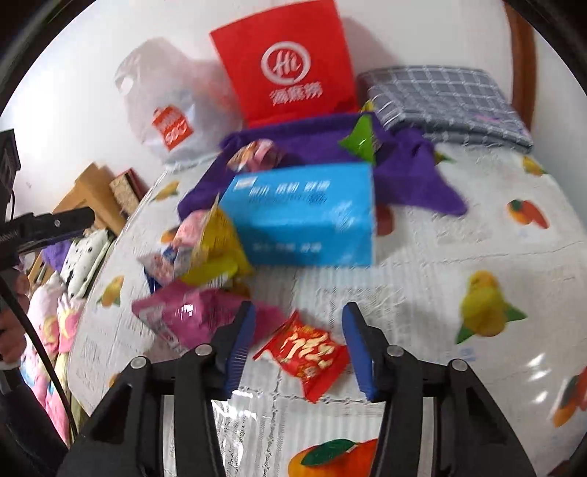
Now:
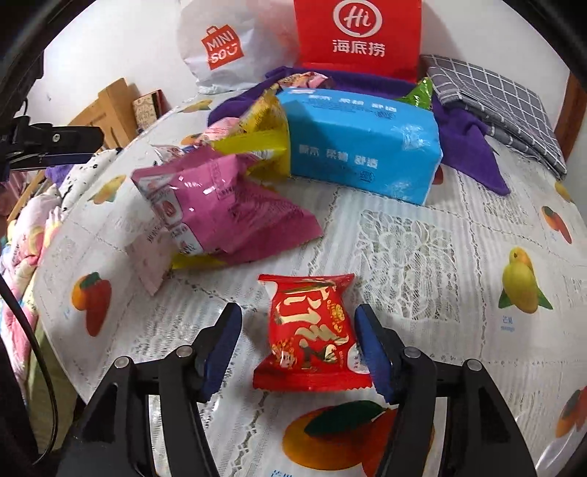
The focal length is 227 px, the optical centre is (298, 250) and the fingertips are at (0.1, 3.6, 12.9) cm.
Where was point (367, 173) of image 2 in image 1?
[315, 254]
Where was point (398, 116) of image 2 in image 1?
[330, 194]
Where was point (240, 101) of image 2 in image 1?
[199, 194]
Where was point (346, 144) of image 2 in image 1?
[290, 236]
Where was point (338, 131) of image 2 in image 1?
[280, 229]
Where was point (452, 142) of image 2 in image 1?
[397, 181]
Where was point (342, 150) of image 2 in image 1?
[288, 241]
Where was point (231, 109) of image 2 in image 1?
[195, 201]
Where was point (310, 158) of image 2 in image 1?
[265, 252]
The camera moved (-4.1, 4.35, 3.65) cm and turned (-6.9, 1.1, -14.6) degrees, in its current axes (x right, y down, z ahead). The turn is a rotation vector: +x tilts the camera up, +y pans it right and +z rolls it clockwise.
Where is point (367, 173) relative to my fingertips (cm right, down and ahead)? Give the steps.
In image 1: (315, 254)
Lens distortion: too large to triangulate
Depth ≈ 16.4 cm
Right of the camera ≈ 5.3 cm
Down from the camera ≈ -6.0 cm
From the fingertips = (right, down, depth) − fingertips = (5.3, -6.0, 16.4) − (0.1, 3.6, 12.9) = (5.2, -9.6, 3.5) cm
Between the fingers? no
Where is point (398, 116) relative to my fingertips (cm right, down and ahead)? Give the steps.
In image 1: (330, 194)
Lens distortion: too large to triangulate
Depth ≈ 14.1 cm
Right of the camera ≈ 7.8 cm
Down from the camera ≈ -10.4 cm
From the fingertips = (right, down, depth) − fingertips = (7.8, -10.4, 14.1) − (0.1, 3.6, 12.9) = (7.7, -14.0, 1.2) cm
Between the fingers? no
